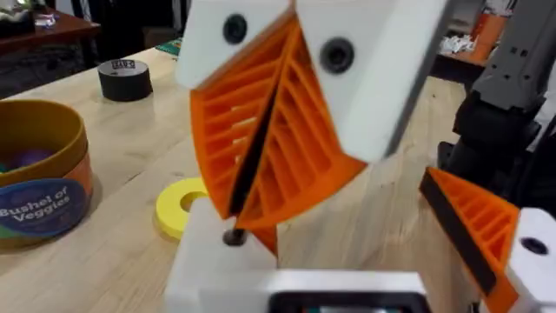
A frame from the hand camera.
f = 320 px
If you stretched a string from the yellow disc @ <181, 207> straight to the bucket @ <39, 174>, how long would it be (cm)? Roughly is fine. 14cm
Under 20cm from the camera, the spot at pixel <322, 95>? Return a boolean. true
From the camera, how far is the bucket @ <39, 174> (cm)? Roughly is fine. 27cm
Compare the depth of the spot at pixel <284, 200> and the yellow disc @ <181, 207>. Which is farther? the yellow disc @ <181, 207>
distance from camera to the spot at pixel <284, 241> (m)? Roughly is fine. 0.36m
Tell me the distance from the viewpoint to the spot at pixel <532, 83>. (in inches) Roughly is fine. 14in
